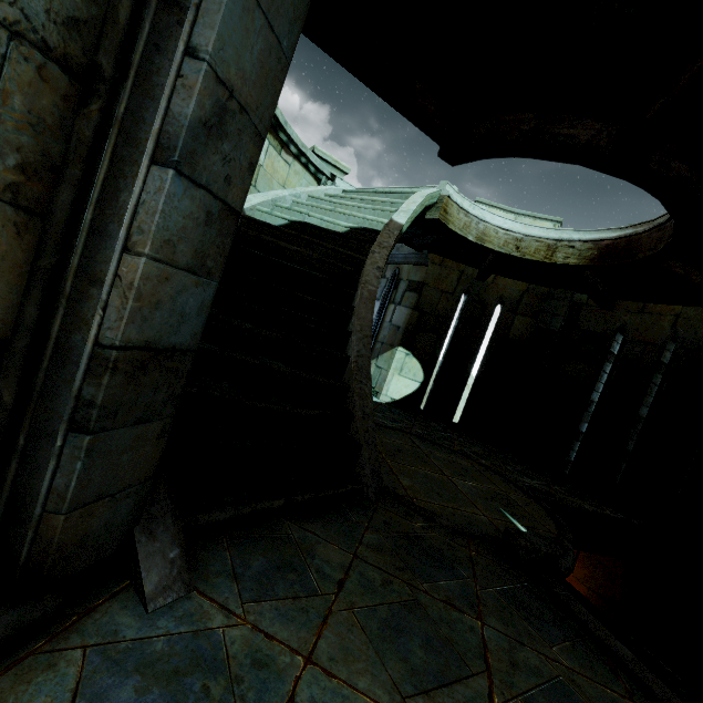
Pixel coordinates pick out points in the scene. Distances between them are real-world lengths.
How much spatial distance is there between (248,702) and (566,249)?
7062 millimetres

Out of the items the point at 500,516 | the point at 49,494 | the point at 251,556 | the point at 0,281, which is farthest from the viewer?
the point at 500,516

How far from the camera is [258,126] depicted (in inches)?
65.3

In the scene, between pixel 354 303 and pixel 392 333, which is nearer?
pixel 354 303

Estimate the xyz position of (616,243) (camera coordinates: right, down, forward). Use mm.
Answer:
(4141, -1704, 5530)

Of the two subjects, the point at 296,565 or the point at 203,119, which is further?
the point at 296,565

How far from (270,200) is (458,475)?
212 inches

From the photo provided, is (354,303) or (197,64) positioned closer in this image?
(197,64)

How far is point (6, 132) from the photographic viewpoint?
3.31 feet

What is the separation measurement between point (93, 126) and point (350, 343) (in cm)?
332

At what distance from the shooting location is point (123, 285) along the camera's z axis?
4.40 ft

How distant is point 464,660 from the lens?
2.03m

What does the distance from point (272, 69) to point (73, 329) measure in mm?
1412

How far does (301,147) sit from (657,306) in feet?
25.7

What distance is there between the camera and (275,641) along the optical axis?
1738 millimetres

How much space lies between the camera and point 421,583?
8.41 feet

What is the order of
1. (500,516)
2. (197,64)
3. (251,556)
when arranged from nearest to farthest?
(197,64) < (251,556) < (500,516)

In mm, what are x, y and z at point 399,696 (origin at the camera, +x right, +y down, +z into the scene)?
(227, 1638, 1682)

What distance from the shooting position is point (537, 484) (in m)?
6.61

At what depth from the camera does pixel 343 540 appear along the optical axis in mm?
2748

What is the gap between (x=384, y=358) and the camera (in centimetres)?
989

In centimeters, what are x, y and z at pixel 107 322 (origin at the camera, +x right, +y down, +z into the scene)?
(-93, -11, 135)

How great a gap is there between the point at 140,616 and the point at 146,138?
6.66 feet
